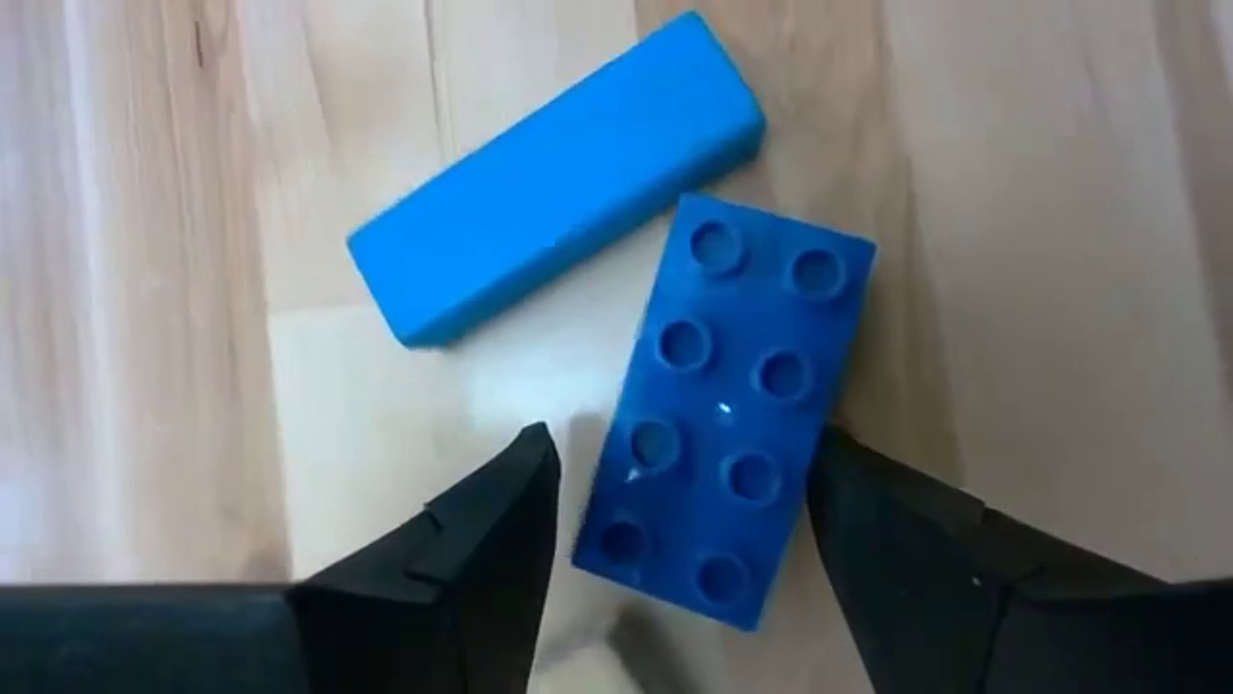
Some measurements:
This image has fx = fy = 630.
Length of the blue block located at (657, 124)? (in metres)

Roughly 0.075 m.

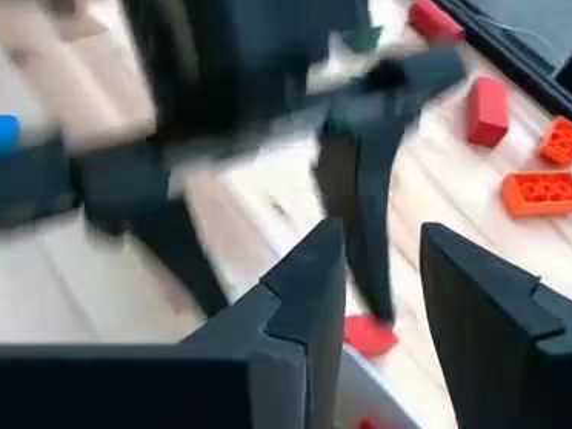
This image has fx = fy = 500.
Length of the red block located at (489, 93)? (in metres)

Roughly 0.066 m.

